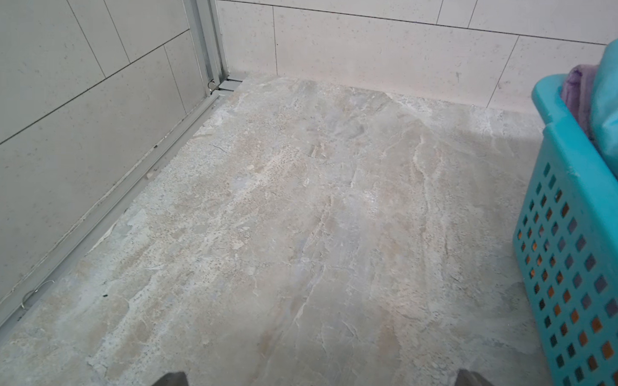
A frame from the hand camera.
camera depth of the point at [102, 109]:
0.29 metres
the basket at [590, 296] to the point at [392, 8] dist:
0.35 metres
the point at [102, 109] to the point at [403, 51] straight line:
0.34 metres
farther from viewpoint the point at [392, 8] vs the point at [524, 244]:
The point at [392, 8]
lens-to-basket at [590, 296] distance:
0.12 metres
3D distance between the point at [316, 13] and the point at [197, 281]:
0.34 metres
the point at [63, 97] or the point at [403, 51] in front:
The point at [63, 97]
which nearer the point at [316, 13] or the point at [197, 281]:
The point at [197, 281]
